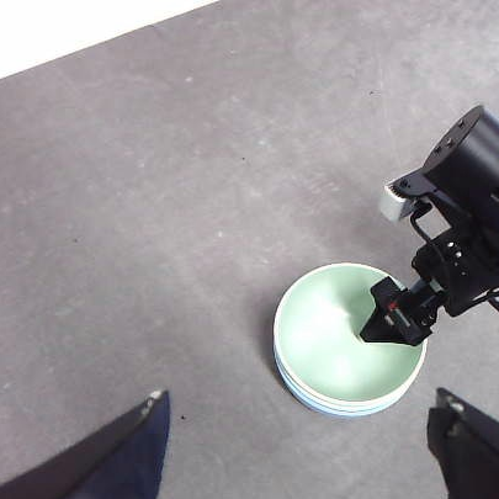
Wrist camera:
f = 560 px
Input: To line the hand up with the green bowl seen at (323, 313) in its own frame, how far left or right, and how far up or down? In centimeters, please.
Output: 2.3 to the right and 14.5 down
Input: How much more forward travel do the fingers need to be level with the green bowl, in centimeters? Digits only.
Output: 41.5
